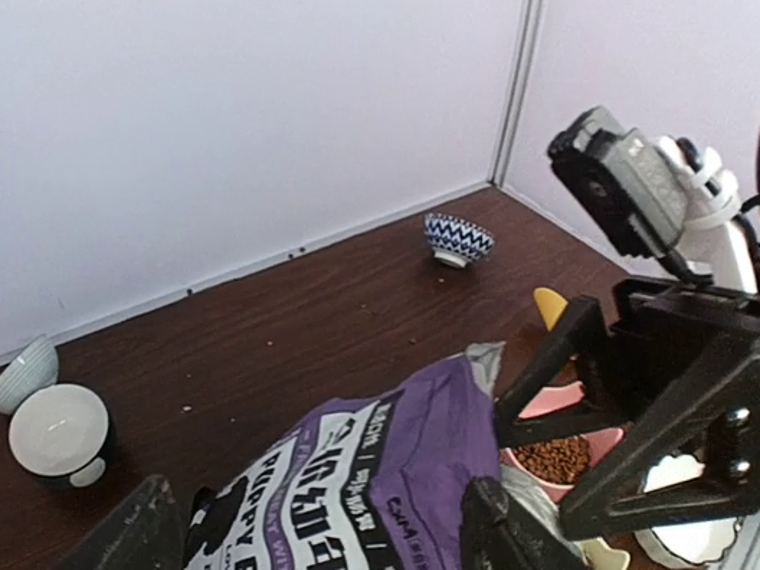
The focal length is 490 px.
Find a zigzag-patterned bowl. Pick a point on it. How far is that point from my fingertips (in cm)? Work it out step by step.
Where the fingertips would meet: at (321, 505), depth ≈ 9.3 cm
Zigzag-patterned bowl: at (462, 242), depth ≈ 68.3 cm
Forward = object depth - fingertip depth = 68.3 - 9.3 = 59.0 cm
Right of the fingertips ≈ 21.2 cm
Down from the fingertips ≈ -7.0 cm
Straight-line distance = sqrt(forward^2 + right^2 + down^2) = sqrt(59.0^2 + 21.2^2 + (-7.0)^2) = 63.1 cm
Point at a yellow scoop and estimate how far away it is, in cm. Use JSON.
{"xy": [552, 300], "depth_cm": 60.0}
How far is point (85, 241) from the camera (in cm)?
57.0
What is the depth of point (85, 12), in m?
0.430
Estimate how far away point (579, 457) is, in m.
0.437
